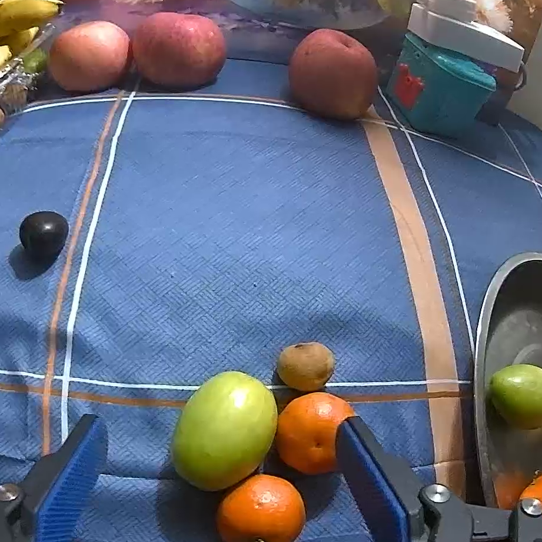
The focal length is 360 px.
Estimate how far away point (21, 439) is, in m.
0.152
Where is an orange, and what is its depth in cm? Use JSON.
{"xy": [308, 422], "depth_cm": 14.0}
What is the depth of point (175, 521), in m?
0.145
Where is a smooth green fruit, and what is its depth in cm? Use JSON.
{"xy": [226, 425], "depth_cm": 13.1}
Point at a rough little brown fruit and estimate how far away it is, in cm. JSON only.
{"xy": [305, 367], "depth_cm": 15.8}
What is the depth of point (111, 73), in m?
0.239
